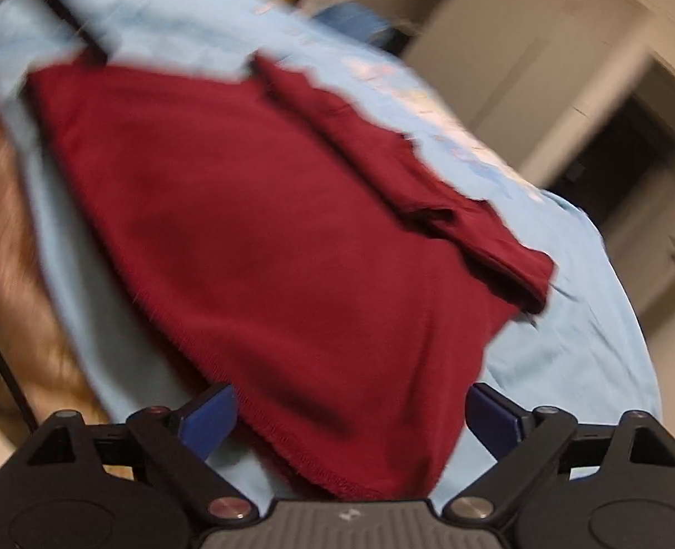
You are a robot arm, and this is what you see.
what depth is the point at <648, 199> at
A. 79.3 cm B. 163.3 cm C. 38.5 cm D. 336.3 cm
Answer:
D.
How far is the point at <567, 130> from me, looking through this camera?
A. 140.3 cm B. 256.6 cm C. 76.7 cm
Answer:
B.
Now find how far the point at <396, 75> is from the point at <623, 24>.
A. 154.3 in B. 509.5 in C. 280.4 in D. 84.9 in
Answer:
D.
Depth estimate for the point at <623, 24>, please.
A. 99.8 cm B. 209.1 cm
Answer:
B.
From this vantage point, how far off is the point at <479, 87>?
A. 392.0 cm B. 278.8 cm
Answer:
B.
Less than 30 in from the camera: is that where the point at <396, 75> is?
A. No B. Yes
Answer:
A.
